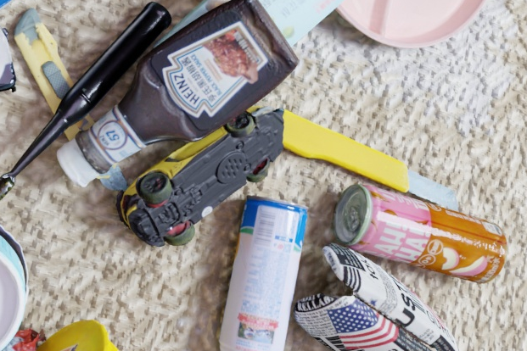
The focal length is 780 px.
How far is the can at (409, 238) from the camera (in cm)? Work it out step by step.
Edges: (335, 210), (506, 258)
Actual span ≈ 15.7 cm
Span in the image = √((506 - 335)² + (258 - 210)²) = 178 px
Depth = focal length × actual span / span in the image = 780 × 15.7 / 178 = 68.8 cm
